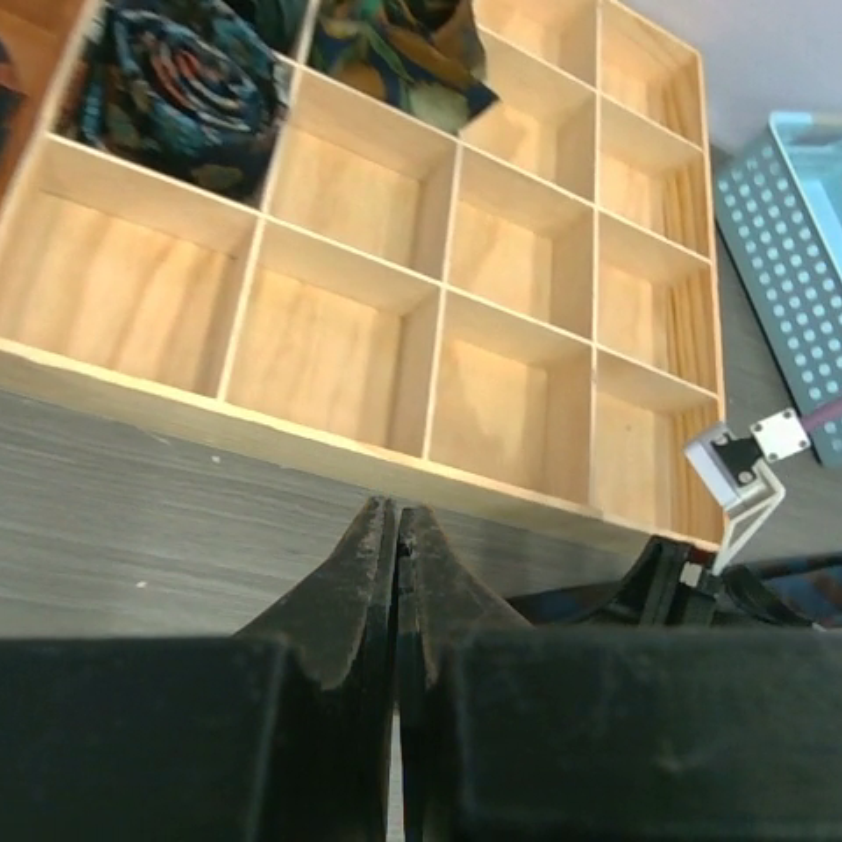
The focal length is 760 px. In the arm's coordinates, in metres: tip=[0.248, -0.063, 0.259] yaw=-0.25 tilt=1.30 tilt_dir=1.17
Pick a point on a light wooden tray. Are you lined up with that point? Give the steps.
Light wooden tray: at (420, 328)
Where the gripper would land if it went straight down: (159, 644)
Offset right in the image ≈ 0.120 m
Offset up in the image ≈ 0.179 m
Image right, in the arm's axes = (cos(yaw), sin(yaw)) = (cos(-0.25), sin(-0.25)) = (0.969, -0.247)
Image up, in the arm's axes = (-sin(yaw), cos(yaw)) = (0.247, 0.969)
Move = offset right × image right + offset up × image up = 0.120 × (0.969, -0.247) + 0.179 × (0.247, 0.969) = (0.160, 0.144) m
New position = tip + move = (0.248, -0.063) + (0.160, 0.144) = (0.408, 0.081) m
Distance to move = √(0.160² + 0.144²) = 0.215 m
Lined up (within 0.02 m)? 0.215 ≥ 0.02, so no
